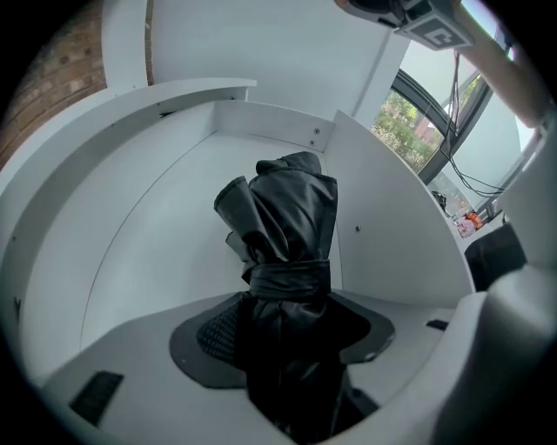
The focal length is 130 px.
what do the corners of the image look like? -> dark and rounded off
Distance of the spot at pixel column 173, row 217 from the lens? Measure in millimetres. Digits only. -> 142
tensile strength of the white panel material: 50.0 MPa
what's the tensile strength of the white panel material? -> the white panel material has a tensile strength of 50.0 MPa.
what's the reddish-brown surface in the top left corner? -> it's a brick wall.
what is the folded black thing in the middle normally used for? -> keeping off the rain
